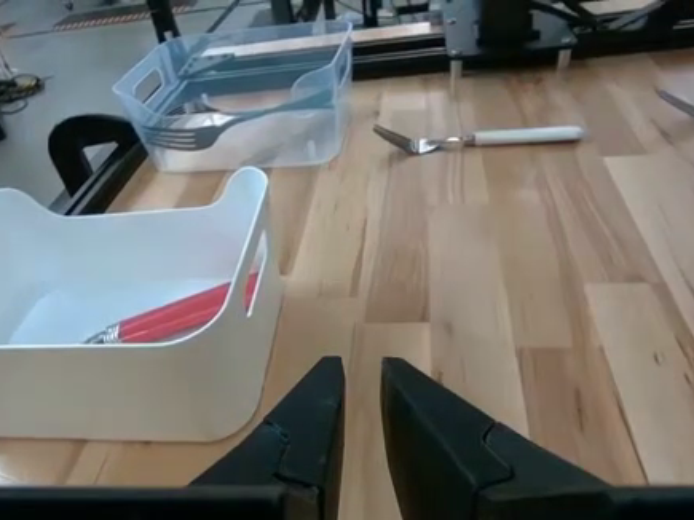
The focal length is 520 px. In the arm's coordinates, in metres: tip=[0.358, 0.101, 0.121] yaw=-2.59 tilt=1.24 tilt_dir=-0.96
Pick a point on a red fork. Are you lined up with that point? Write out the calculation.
Red fork: pixel (173, 311)
Going straight down, the gripper lands: below the picture
Error right in the picture ≈ -0.123 m
Error up in the picture ≈ 0.171 m
Picture right, in the arm's axes = (cos(yaw), sin(yaw)) = (cos(-2.59), sin(-2.59)) = (-0.852, -0.524)
Picture up, in the arm's axes = (-sin(yaw), cos(yaw)) = (0.524, -0.852)
Move = error right × picture right + error up × picture up = -0.123 × (-0.852, -0.524) + 0.171 × (0.524, -0.852) = (0.194, -0.081) m
New position = tip + move = (0.358, 0.101) + (0.194, -0.081) = (0.552, 0.020) m
Distance to move = √(0.194² + (-0.081)²) = 0.210 m
Lined up (within 0.02 m)? 0.210 ≥ 0.02, so no
